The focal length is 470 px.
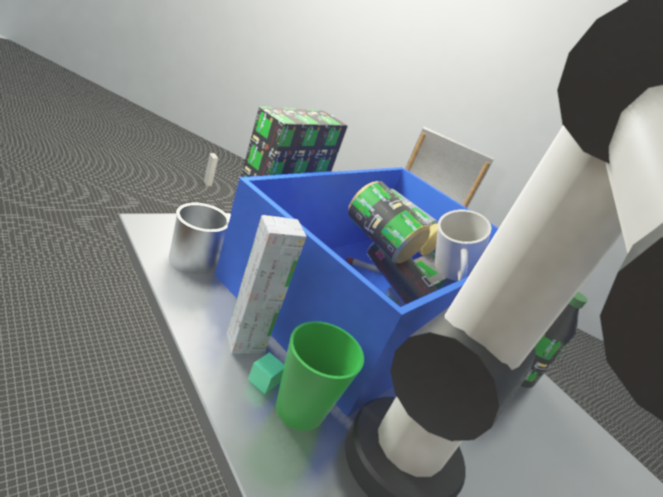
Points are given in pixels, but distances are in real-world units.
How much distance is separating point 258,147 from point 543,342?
536 mm

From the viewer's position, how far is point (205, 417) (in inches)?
20.57

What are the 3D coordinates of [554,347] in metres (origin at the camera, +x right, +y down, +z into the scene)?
(0.337, 0.149, 0.705)

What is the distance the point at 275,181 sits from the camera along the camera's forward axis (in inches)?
26.99

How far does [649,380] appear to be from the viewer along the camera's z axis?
8.63 inches

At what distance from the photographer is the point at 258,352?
0.616m

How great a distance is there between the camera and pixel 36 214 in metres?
2.205

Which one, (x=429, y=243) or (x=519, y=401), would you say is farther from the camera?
(x=429, y=243)

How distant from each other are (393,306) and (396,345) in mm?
69

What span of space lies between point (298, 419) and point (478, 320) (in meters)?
0.242

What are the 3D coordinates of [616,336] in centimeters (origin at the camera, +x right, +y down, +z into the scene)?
(13.6, 4.2, 22.4)

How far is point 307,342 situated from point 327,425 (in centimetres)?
10.3

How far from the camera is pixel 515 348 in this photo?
15.89 inches

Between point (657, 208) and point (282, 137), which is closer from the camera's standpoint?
point (657, 208)

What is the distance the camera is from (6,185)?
2308 millimetres

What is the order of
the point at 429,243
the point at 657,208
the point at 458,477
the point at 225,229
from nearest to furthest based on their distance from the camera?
the point at 657,208
the point at 458,477
the point at 225,229
the point at 429,243

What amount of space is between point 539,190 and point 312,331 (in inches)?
11.71

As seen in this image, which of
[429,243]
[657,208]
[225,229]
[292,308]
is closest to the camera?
[657,208]

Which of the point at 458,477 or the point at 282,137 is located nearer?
the point at 458,477

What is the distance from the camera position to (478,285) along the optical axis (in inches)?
16.00

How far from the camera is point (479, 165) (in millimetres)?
2533

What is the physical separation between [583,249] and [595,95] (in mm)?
112

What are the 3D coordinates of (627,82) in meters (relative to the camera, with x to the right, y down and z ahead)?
(0.185, -0.104, 0.292)
